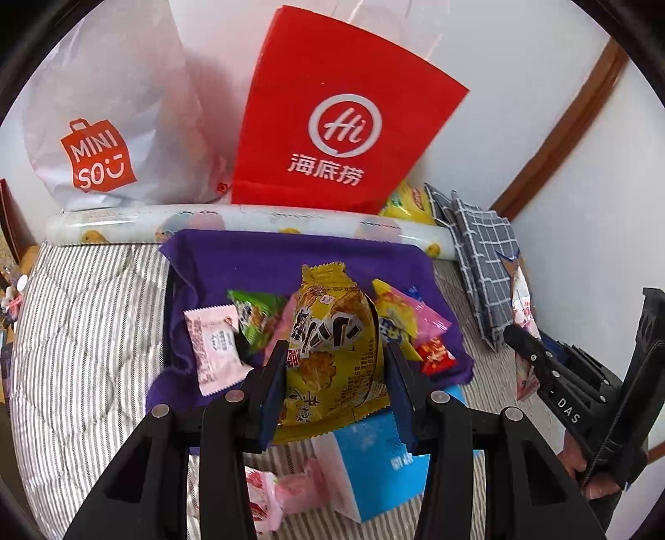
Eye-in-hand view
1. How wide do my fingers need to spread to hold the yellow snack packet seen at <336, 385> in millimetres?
40 mm
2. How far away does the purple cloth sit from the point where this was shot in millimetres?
261 mm
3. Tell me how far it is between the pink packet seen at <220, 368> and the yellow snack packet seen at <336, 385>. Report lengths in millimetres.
145 mm
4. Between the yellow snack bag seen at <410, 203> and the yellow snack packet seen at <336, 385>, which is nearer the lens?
The yellow snack packet
